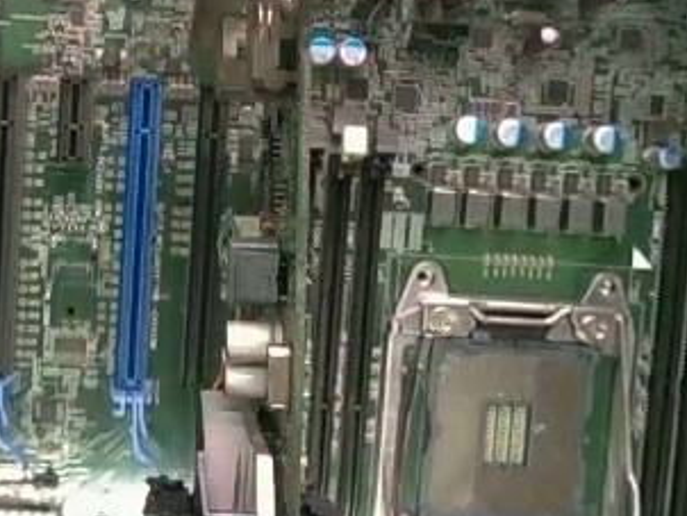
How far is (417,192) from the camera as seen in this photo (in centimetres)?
27.9

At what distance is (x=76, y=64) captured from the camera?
0.848 ft

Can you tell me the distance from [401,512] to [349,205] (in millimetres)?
96

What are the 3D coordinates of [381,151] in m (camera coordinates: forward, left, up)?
(0.257, -0.010, 0.030)

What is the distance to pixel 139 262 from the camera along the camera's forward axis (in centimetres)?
26.2

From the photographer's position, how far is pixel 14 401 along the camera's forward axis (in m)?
0.26

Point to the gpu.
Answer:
(242, 255)

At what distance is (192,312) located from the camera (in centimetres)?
26.7

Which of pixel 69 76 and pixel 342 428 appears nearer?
pixel 69 76

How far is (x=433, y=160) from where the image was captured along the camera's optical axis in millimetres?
279

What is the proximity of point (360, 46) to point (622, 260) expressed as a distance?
10.5cm

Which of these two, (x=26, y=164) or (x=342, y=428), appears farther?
(x=342, y=428)

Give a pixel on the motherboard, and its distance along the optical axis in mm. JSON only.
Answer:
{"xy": [39, 26], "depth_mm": 256}

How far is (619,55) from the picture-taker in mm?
286

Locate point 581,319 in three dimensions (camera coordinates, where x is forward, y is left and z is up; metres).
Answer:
(0.287, -0.071, -0.018)

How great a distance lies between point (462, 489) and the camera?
28.6 centimetres

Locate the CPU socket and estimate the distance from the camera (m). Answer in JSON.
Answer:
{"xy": [492, 437], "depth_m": 0.287}

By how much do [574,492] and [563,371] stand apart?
38mm

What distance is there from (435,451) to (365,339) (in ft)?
0.14
